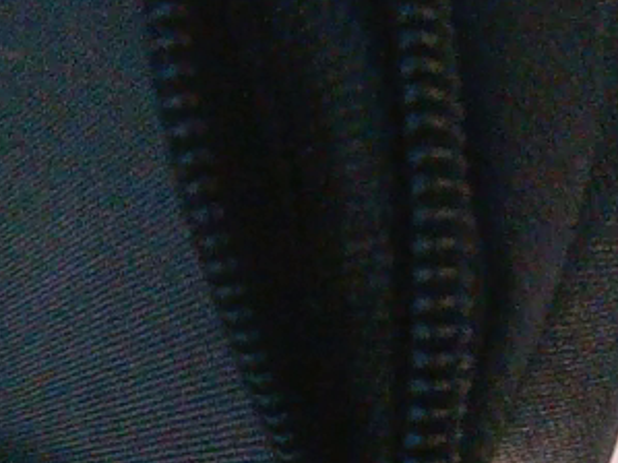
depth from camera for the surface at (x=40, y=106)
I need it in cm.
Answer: 15.6 centimetres
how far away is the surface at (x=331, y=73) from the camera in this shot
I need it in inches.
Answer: 2.9 inches
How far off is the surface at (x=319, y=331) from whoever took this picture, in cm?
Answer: 7.2 centimetres
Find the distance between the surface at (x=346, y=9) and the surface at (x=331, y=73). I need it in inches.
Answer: 0.2 inches
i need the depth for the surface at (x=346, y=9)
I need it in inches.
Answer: 2.9 inches
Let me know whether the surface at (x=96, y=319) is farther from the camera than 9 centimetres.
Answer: yep
